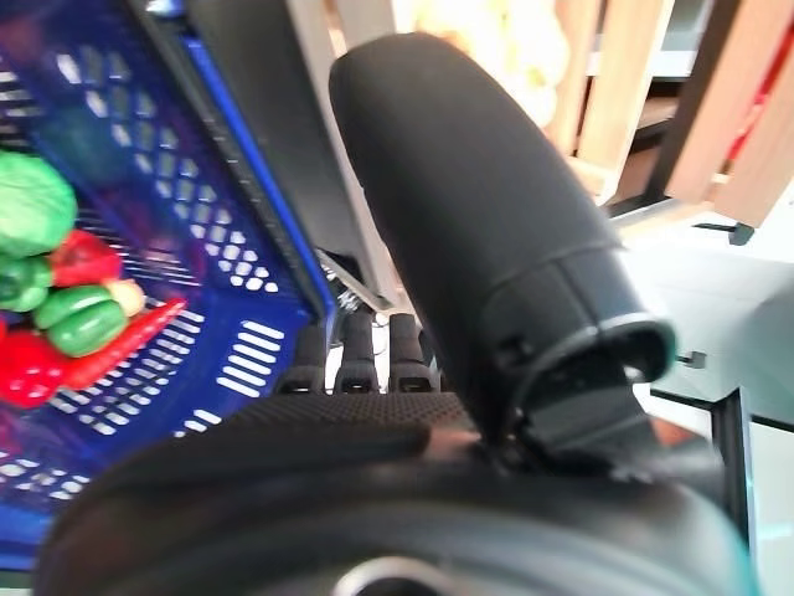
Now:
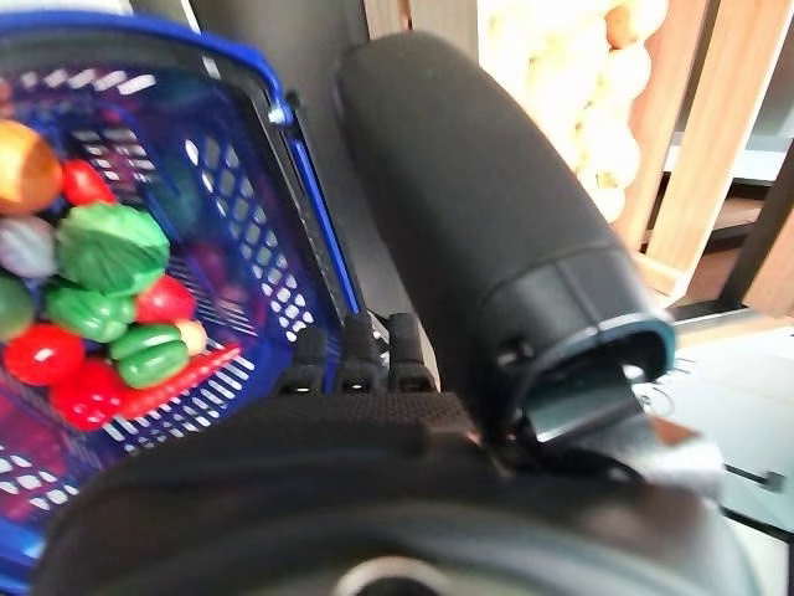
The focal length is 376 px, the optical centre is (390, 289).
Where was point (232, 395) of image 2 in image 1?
[185, 350]
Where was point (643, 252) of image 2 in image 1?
[575, 156]
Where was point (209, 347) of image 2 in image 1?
[149, 305]
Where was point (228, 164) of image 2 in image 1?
[118, 78]
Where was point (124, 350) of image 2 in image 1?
[51, 318]
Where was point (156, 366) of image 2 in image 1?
[93, 331]
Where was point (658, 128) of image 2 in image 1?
[581, 19]
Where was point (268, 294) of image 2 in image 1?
[201, 236]
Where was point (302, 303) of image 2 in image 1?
[240, 241]
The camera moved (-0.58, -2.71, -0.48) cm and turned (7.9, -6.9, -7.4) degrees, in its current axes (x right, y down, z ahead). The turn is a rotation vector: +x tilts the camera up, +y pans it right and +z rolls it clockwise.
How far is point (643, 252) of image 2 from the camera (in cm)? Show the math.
Same point in image 1: (575, 156)
Lens distortion: small
With the camera's turn undone = (575, 156) rotated by (-7.9, 6.9, 7.4) degrees = (640, 233)
Disparity in y = 233 - 252 = -19 px
Pixels from centre = 233 - 289 = -56 px
Depth = (focal length × move down - pixels from centre × move ahead) / disparity = (376 × (-2.71) - (-56) × (-0.48)) / (-19) = (-1018.96 - 26.88) / (-19) = -1045.84 / (-19) = 55.0 cm
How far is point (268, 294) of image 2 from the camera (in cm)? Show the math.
Same point in image 1: (201, 236)
Lens distortion: small
With the camera's turn undone = (201, 236) rotated by (-7.9, 6.9, 7.4) degrees = (261, 270)
Disparity in y = 270 - 294 = -24 px
Pixels from centre = 270 - 289 = -19 px
Depth = (focal length × move down - pixels from centre × move ahead) / disparity = (376 × (-2.71) - (-19) × (-0.48)) / (-24) = (-1018.96 - 9.12) / (-24) = -1028.08 / (-24) = 42.8 cm
